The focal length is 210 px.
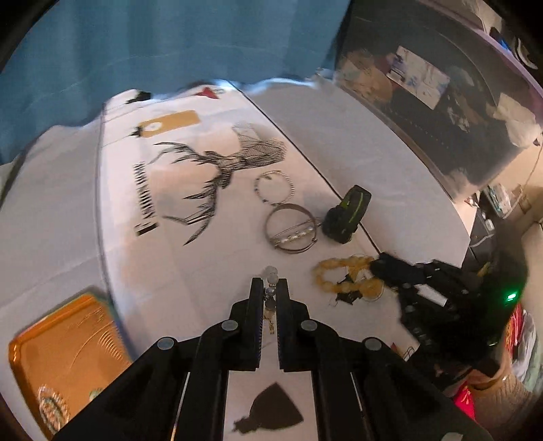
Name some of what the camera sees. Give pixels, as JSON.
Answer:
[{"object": "pale beaded bracelet", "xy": [271, 276]}, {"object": "orange tray", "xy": [51, 345]}, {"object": "thin silver bangle", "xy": [274, 187]}]

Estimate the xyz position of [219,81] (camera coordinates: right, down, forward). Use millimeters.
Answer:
(-130, -381, 426)

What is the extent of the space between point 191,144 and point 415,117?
1.762ft

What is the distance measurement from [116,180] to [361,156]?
428mm

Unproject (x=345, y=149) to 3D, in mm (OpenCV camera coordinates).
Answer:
(146, -156, 364)

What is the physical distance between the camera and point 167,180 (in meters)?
0.25

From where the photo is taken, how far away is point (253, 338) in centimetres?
7.6

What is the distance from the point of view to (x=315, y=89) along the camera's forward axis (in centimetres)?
49.4

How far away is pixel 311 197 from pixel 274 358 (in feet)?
0.68

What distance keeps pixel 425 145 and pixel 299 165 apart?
15.76 inches

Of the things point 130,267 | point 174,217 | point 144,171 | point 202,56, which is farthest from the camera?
point 202,56

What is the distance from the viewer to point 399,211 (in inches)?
12.37

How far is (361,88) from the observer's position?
48.8 centimetres

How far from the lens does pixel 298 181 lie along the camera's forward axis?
11.53 inches

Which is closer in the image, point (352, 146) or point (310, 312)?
point (310, 312)

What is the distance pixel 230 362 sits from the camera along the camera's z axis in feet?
0.22

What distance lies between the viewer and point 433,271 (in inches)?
6.81

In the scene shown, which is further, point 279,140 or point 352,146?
point 352,146
